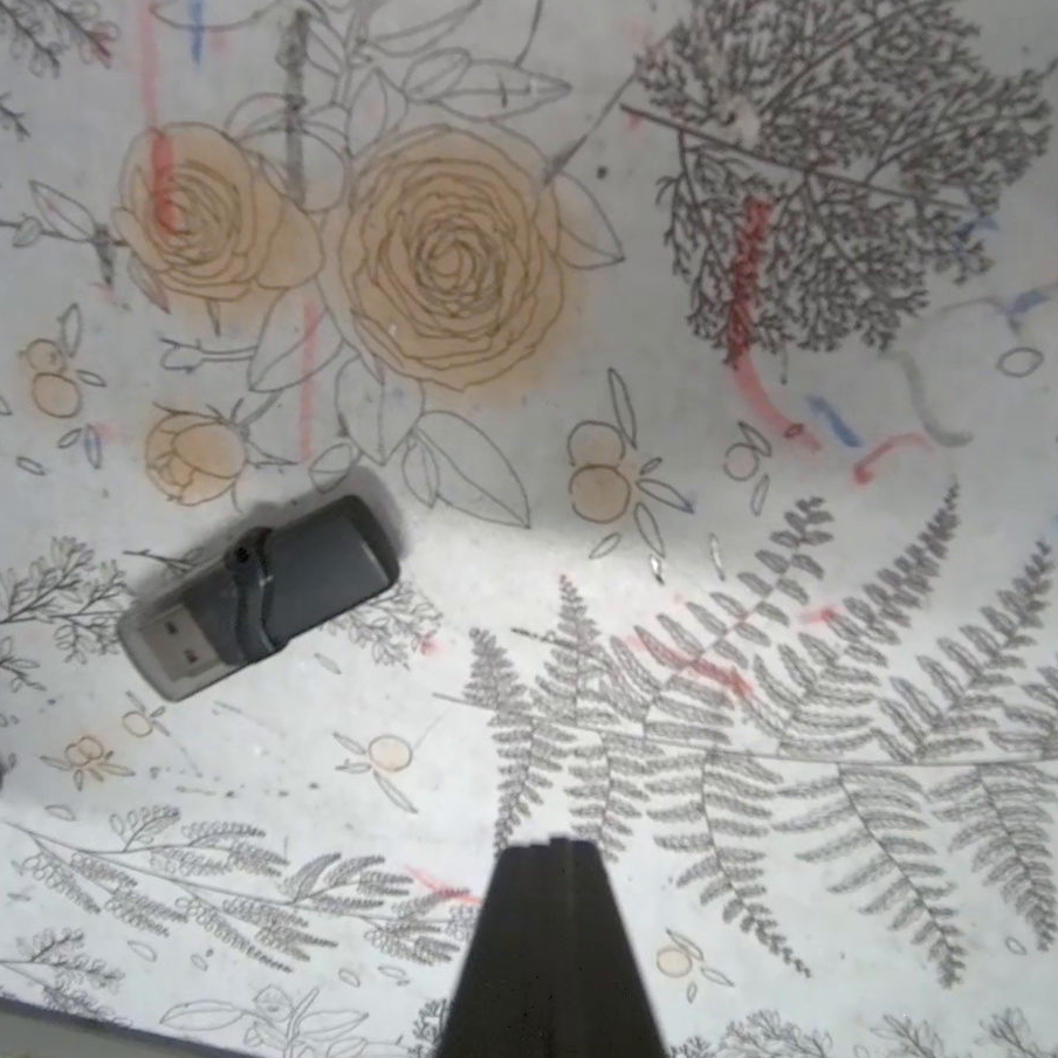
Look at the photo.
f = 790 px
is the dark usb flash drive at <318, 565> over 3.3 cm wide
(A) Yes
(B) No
B
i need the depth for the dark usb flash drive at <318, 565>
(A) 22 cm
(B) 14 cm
B
